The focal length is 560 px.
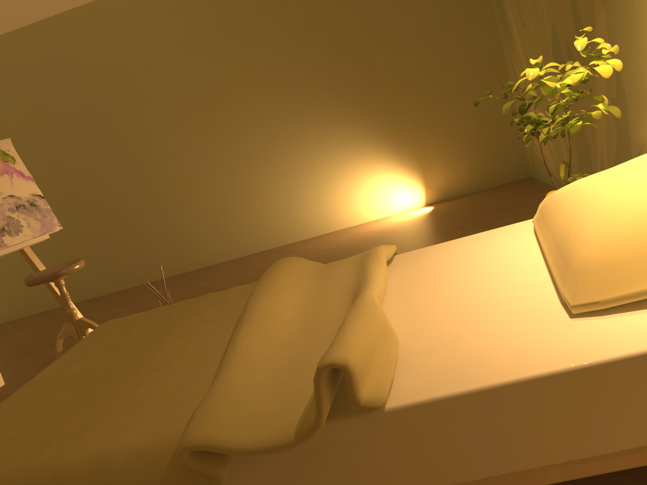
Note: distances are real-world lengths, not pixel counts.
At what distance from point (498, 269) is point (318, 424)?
80cm

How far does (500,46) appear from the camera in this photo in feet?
14.5

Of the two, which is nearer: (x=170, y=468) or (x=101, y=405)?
(x=170, y=468)

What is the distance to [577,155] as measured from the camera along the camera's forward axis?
3.35m

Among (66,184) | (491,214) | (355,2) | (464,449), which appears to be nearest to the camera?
(464,449)

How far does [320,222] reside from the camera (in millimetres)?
4876

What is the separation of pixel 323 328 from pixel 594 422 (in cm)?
63

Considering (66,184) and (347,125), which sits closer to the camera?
(347,125)

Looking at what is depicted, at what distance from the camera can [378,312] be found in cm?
116

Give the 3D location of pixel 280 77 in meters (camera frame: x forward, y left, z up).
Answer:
(4.63, 0.36, 1.36)

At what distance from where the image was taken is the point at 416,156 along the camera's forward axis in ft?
15.3

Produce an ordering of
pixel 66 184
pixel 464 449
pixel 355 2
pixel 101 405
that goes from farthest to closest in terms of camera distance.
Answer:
pixel 66 184 → pixel 355 2 → pixel 101 405 → pixel 464 449

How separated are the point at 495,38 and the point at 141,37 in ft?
9.42

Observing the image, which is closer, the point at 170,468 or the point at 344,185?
the point at 170,468

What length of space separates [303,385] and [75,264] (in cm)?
265

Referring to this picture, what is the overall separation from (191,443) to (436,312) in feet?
2.21

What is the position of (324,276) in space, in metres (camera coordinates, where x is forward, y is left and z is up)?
(1.85, 0.00, -0.11)

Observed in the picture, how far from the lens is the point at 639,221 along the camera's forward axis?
1.15m

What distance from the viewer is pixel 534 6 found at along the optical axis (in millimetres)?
3398

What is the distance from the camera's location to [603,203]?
4.21 feet

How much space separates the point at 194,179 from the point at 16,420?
12.0ft

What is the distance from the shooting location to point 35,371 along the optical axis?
3382 mm

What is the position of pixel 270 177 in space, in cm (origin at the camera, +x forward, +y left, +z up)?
(483, 46, 56)
